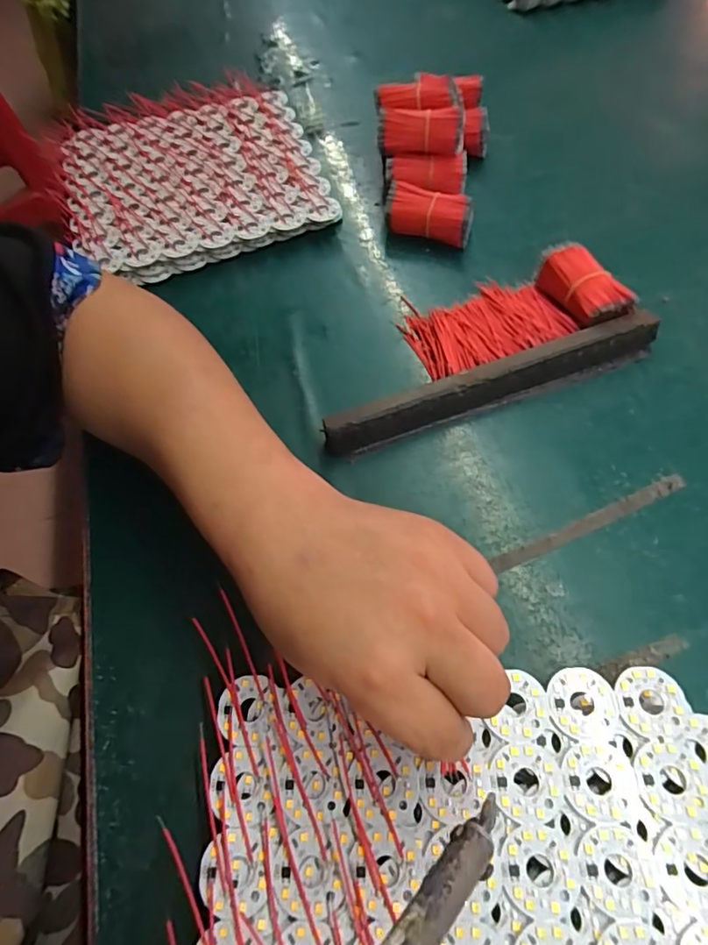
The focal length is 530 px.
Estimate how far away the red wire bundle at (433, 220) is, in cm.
43.6
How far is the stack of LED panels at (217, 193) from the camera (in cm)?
49.4
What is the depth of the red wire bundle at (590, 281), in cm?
38.0
